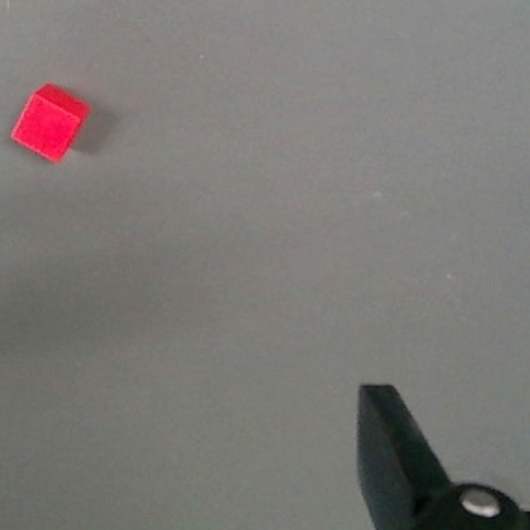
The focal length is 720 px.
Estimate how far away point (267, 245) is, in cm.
52.2
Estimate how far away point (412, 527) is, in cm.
10.4
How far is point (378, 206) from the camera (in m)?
0.516
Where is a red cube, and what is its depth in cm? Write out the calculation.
Position in the image: (54, 113)
Edge pixels: (33, 151), (66, 93)
Span in the image = sqrt((66 - 33)**2 + (151 - 93)**2) = 67 px
True span ~ 4.5 cm
Depth = focal length * true span / span in the image = 720 * 4.5 / 67 = 48.4 cm
